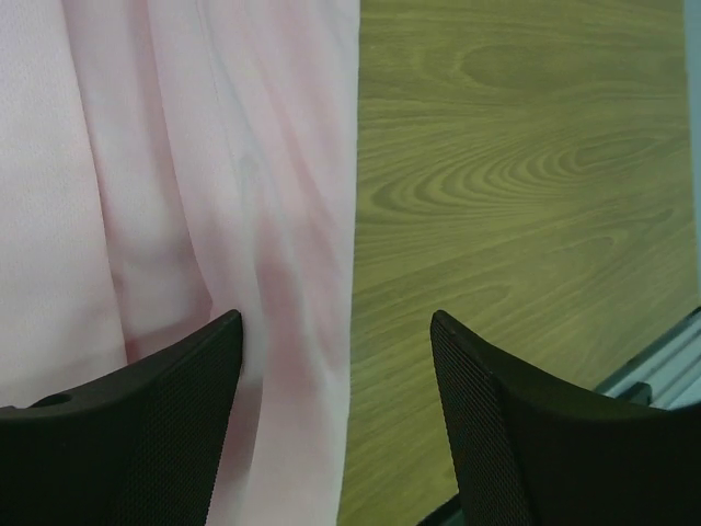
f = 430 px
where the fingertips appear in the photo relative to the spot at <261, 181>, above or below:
below
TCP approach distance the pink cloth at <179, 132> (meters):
0.058
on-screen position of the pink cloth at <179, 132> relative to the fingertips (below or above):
above
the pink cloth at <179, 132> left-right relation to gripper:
left
